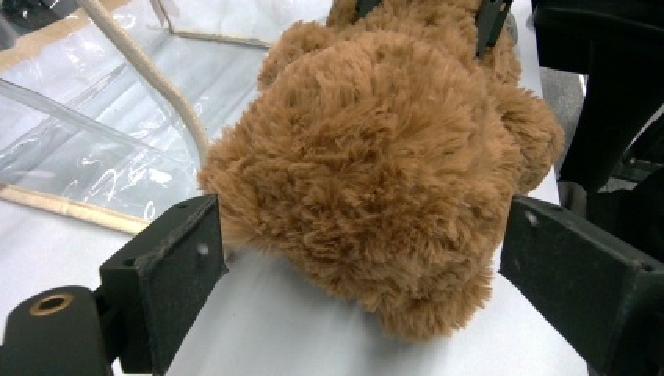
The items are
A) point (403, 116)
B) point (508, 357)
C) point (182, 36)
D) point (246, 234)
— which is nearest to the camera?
point (403, 116)

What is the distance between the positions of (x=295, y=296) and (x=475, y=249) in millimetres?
110

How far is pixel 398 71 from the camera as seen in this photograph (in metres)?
0.130

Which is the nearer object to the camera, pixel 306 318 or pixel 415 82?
pixel 415 82

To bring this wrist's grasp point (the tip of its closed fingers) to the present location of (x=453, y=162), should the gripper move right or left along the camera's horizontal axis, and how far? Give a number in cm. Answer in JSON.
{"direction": "right", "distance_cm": 3.0}

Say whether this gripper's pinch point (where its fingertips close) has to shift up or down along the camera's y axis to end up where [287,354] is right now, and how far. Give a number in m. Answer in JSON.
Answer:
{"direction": "down", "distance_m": 0.078}

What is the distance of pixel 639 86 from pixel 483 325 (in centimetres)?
39.6

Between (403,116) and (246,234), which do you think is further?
(246,234)

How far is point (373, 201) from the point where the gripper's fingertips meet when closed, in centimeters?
1.3

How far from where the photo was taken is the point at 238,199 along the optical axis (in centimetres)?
14.3

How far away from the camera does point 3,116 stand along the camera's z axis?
280mm

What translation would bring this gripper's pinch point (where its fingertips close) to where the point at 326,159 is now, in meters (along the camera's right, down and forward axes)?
(-0.012, -0.019, 0.018)

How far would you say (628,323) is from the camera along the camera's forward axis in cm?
6.2

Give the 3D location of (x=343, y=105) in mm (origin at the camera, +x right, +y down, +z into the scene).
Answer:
(4, -31, 130)

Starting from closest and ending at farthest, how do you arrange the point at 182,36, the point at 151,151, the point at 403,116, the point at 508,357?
1. the point at 403,116
2. the point at 508,357
3. the point at 151,151
4. the point at 182,36

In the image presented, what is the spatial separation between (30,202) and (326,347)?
21.7 centimetres

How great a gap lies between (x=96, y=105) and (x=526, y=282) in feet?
1.123

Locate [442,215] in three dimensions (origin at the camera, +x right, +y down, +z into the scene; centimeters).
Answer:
(3.5, 0.9, 10.9)

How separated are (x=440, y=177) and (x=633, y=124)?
0.474 m

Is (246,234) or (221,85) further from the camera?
(221,85)

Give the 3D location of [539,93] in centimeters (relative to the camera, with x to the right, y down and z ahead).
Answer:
(20.3, -9.3, 33.1)

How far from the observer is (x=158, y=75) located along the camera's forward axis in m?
0.134

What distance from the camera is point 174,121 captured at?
11.24 inches

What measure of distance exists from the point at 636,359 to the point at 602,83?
0.472 m

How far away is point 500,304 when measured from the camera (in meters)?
0.194

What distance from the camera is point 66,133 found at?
0.270m

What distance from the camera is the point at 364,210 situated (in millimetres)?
126
